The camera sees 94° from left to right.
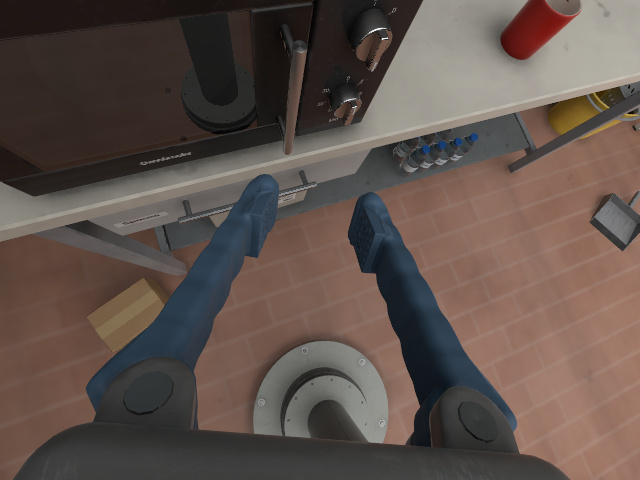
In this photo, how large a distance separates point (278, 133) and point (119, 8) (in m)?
0.233

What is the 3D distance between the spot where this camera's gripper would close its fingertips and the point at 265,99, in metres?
0.228

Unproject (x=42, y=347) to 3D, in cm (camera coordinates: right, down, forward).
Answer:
(-102.0, 39.5, 109.1)

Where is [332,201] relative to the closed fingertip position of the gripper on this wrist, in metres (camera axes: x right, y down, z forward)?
(0.055, -0.142, 1.052)

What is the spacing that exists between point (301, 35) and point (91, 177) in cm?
30.8

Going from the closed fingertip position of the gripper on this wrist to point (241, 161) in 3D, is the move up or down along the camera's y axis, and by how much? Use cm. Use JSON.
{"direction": "up", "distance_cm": 10.0}

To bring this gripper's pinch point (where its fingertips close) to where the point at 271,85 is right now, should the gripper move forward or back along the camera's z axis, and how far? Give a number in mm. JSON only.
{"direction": "forward", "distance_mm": 147}

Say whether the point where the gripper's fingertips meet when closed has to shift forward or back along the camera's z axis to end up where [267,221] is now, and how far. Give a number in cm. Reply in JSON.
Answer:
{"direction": "back", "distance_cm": 2.2}

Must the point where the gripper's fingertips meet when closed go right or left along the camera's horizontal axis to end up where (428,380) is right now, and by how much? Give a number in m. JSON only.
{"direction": "right", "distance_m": 0.037}

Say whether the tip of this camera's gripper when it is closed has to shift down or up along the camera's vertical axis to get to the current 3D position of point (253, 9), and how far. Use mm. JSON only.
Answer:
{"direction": "up", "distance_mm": 165}

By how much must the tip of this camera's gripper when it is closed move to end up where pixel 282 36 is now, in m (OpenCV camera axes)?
(-0.030, -0.158, 0.080)

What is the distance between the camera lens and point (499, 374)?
1.365 metres

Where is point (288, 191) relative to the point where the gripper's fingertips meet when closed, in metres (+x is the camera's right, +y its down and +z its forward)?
(-0.054, -0.070, 0.362)

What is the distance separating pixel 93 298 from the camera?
1151 millimetres

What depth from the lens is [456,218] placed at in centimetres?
149.4

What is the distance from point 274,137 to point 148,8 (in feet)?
0.747

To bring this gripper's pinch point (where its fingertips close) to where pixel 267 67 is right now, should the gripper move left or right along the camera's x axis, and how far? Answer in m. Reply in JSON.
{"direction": "left", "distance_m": 0.050}

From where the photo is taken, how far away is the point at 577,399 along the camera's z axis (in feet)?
4.607

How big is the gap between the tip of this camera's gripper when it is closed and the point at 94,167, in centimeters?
33.0

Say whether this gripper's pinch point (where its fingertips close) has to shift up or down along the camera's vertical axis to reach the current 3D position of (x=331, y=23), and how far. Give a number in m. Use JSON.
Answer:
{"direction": "up", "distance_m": 0.180}
